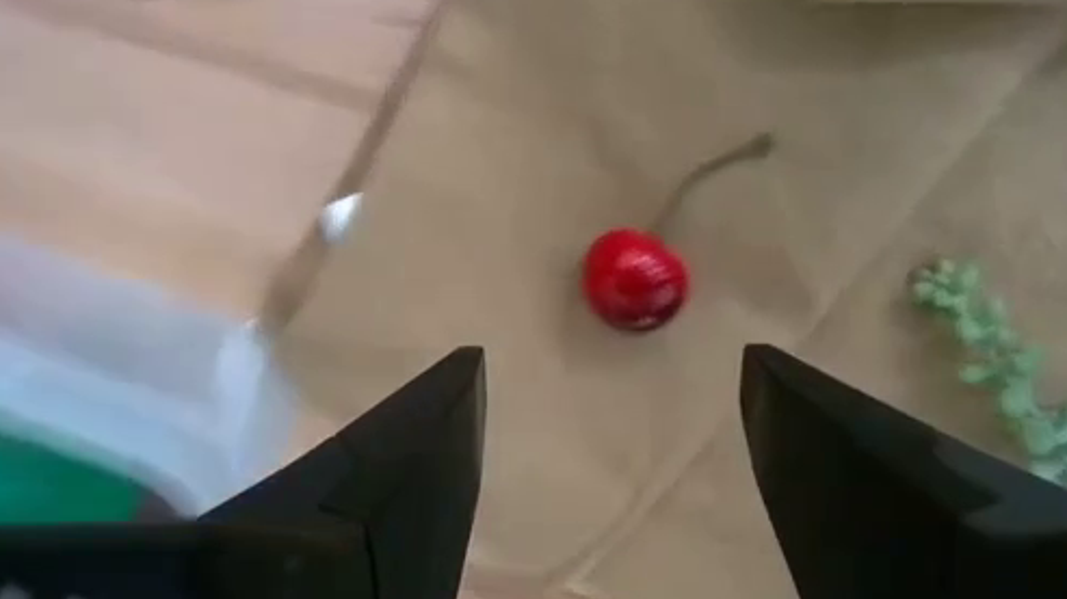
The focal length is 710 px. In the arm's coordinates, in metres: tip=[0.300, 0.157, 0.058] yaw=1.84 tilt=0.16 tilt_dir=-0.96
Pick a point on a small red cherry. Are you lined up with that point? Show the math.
Small red cherry: pixel (633, 280)
Spot straight below the gripper: (639, 249)
Error right in the picture ≈ -0.001 m
Error up in the picture ≈ -0.007 m
Picture right, in the arm's axes = (cos(yaw), sin(yaw)) = (cos(1.84), sin(1.84)) = (-0.266, 0.964)
Picture up, in the arm's axes = (-sin(yaw), cos(yaw)) = (-0.964, -0.266)
Move = error right × picture right + error up × picture up = -0.001 × (-0.266, 0.964) + (-0.007) × (-0.964, -0.266) = (0.007, 0.001) m
Goal = tip + move = (0.300, 0.157) + (0.007, 0.001) = (0.307, 0.158) m
Length of the move = √(0.007² + 0.001²) = 0.007 m
Lined up (within 0.02 m)? 0.007 < 0.02, so yes
